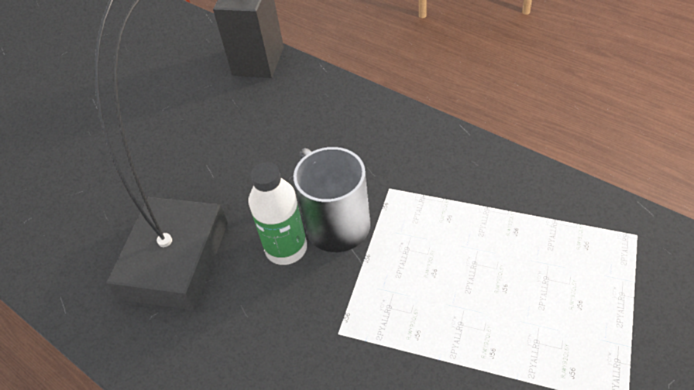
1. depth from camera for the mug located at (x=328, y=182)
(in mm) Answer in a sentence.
The distance from the camera to the mug located at (x=328, y=182) comes out to 787 mm.
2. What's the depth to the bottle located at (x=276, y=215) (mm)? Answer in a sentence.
The bottle located at (x=276, y=215) appears at a camera distance of 692 mm.
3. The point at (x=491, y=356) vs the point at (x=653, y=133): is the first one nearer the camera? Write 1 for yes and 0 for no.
1
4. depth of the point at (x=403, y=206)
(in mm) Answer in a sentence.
In camera coordinates, the point at (x=403, y=206) has a depth of 804 mm.
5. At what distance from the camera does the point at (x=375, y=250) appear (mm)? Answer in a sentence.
The scene depth at the point at (x=375, y=250) is 767 mm.
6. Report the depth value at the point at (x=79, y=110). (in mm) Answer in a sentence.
Seen from the camera, the point at (x=79, y=110) lies at a depth of 972 mm.
